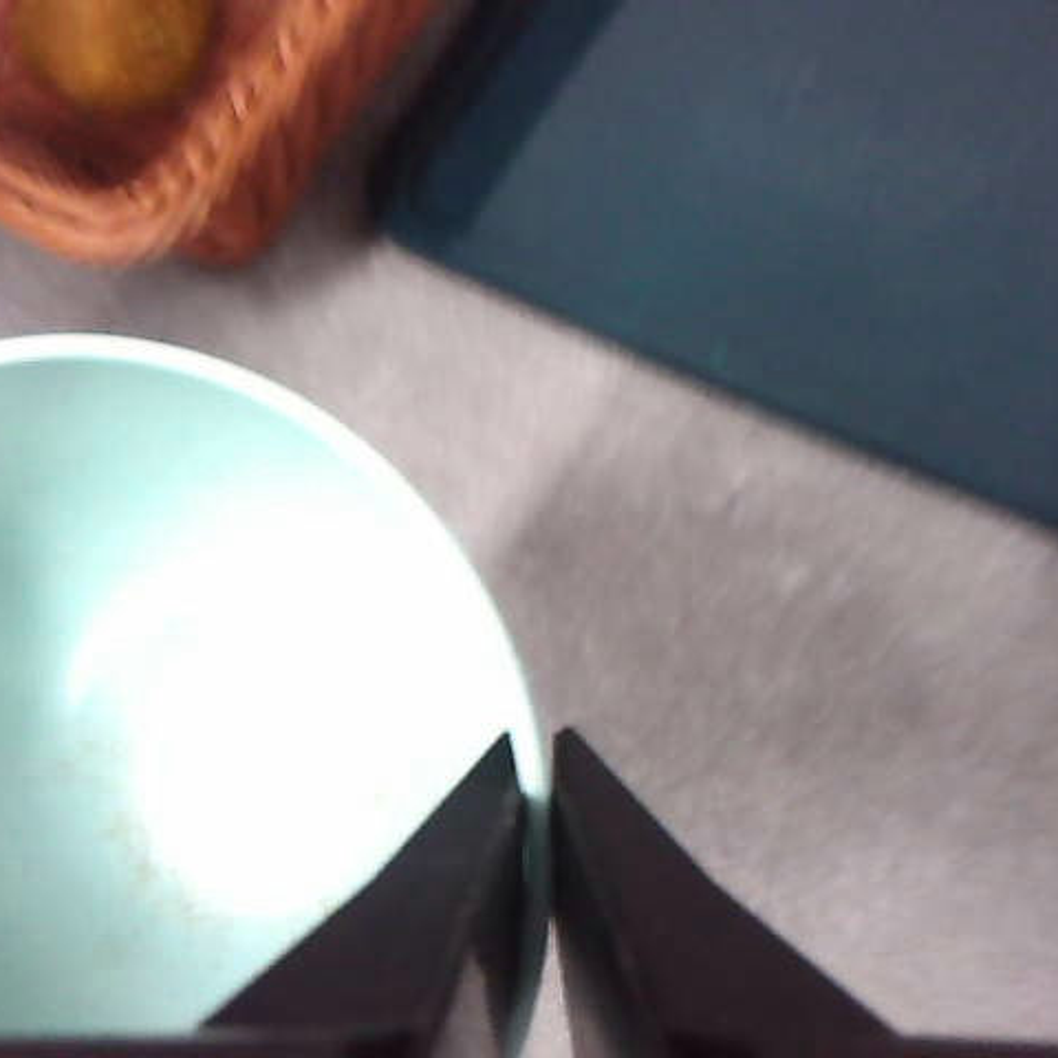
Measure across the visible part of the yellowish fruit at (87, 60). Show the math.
Real size: about 5.6 cm
Edges: (23, 60), (199, 60)
Apparent size = 199 - 23 = 176 px
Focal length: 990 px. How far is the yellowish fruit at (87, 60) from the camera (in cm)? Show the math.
Distance from the camera = focal length * real size / apparent size = 990 * 5.6 / 176 = 31.5 cm
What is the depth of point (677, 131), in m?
0.294
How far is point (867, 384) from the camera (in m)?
0.258
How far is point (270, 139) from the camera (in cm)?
26.6
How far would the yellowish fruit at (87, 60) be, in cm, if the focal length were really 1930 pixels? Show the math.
Distance from the camera = focal length * real size / apparent size = 1930 * 5.6 / 176 = 61.4 cm
